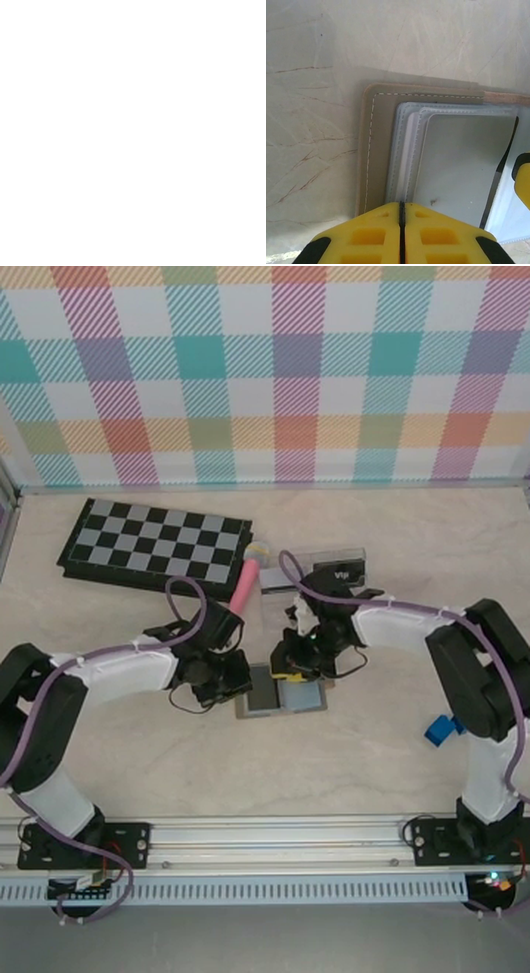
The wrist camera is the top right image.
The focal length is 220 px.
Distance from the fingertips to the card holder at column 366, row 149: 3.3 centimeters.
